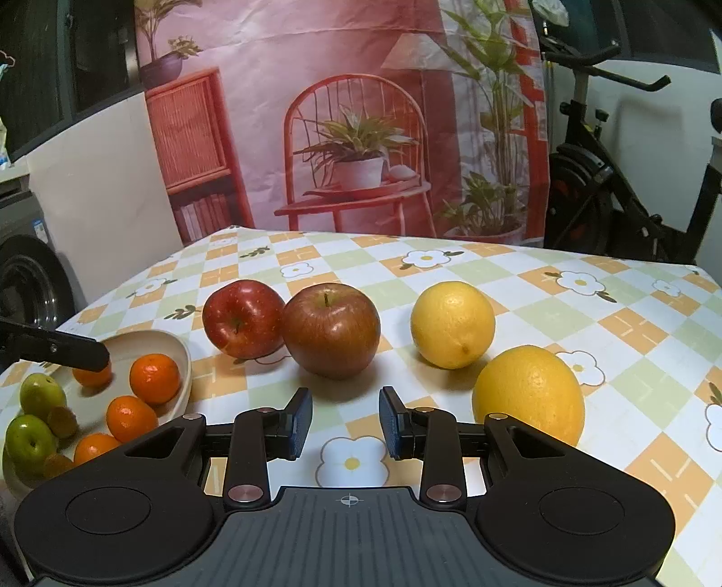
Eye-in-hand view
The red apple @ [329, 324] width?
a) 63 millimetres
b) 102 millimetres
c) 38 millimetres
a
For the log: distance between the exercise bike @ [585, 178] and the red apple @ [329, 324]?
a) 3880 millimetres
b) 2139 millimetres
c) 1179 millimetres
c
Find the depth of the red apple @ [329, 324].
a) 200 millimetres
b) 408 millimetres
a
